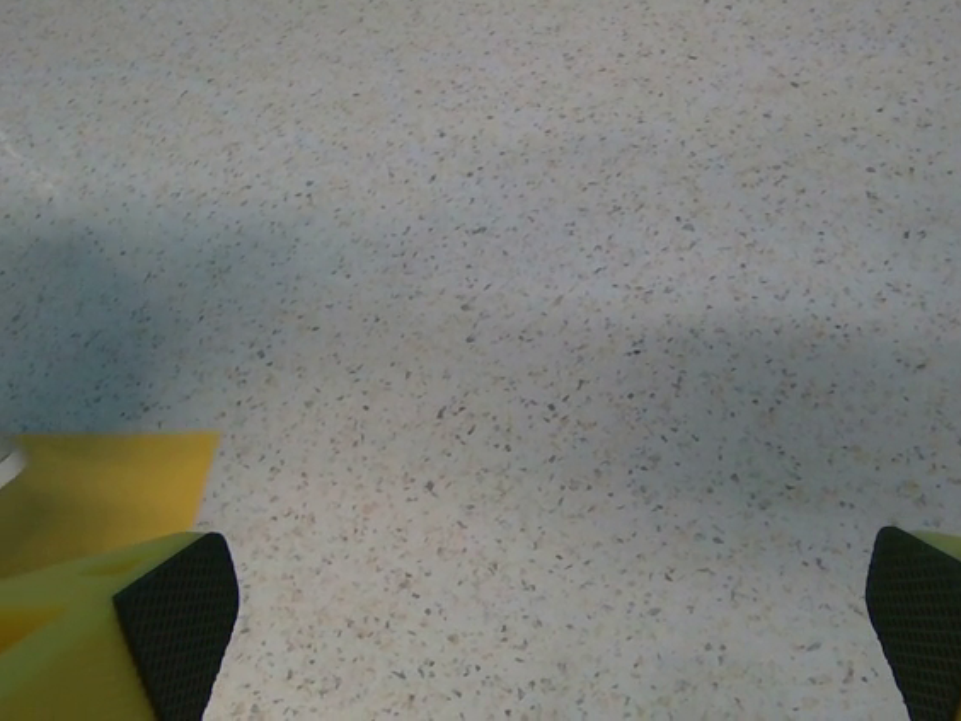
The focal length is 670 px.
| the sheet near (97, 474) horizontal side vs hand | left |
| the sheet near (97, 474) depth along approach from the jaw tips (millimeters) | 168 |
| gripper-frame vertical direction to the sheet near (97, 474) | down |
